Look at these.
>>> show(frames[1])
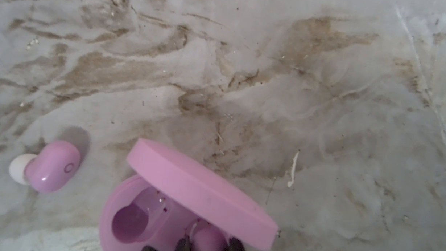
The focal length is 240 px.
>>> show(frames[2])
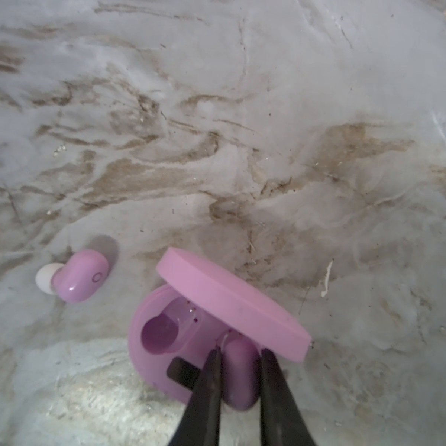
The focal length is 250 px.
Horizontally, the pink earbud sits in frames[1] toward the left.
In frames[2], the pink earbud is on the left.
